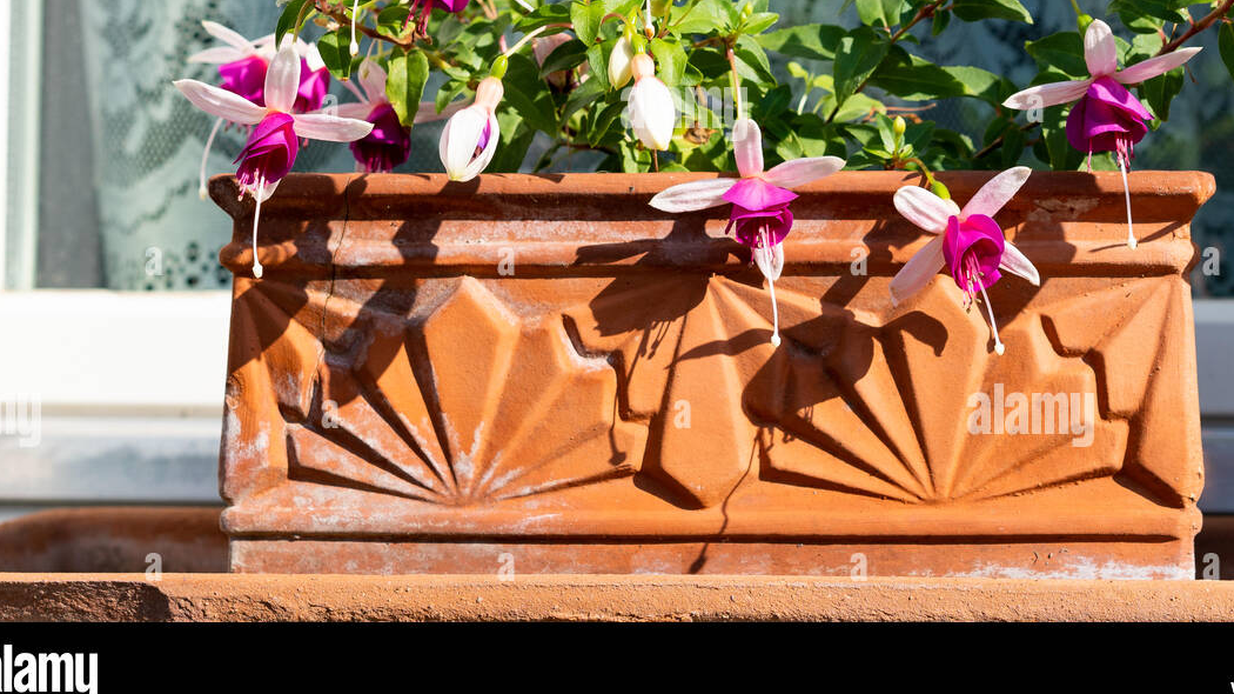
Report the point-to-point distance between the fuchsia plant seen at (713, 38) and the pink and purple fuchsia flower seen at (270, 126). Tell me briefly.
About 15.5 centimetres.
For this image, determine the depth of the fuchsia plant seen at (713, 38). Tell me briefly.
I'd say 57.0 centimetres.
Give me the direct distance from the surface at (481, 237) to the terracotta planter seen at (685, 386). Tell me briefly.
That's roughly 8.2 centimetres.
